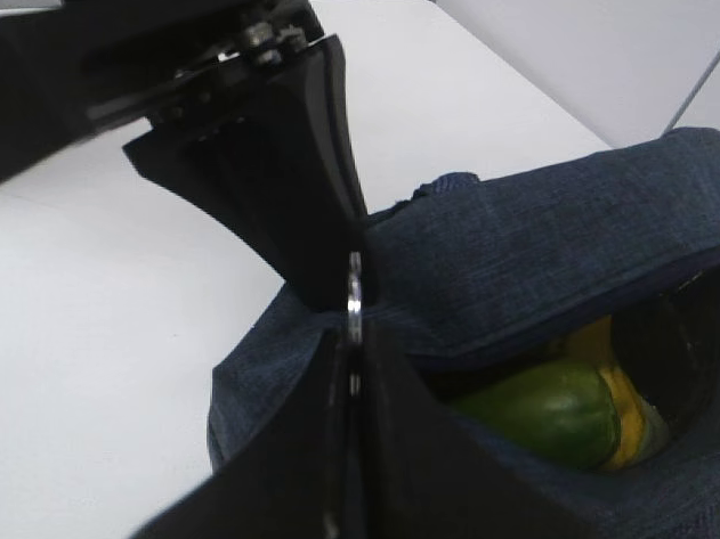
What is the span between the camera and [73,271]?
37.8cm

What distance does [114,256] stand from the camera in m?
0.393

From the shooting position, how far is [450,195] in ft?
0.513

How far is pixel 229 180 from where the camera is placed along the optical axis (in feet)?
0.487

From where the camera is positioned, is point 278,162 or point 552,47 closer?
point 278,162

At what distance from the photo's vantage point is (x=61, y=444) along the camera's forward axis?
0.296 metres

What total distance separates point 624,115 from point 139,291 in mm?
526

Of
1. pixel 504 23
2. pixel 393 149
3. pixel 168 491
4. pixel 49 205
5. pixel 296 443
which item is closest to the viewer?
pixel 296 443

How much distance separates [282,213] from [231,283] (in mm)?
252

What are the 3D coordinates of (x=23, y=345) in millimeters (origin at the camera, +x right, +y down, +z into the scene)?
(-197, 45, 333)

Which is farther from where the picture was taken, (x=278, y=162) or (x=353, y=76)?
(x=353, y=76)

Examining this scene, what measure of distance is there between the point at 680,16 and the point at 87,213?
559 mm

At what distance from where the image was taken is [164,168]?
147mm

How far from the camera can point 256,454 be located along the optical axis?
0.074m

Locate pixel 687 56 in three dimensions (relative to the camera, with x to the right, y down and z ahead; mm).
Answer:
(314, -205, 534)

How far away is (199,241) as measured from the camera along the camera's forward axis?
41.7 cm
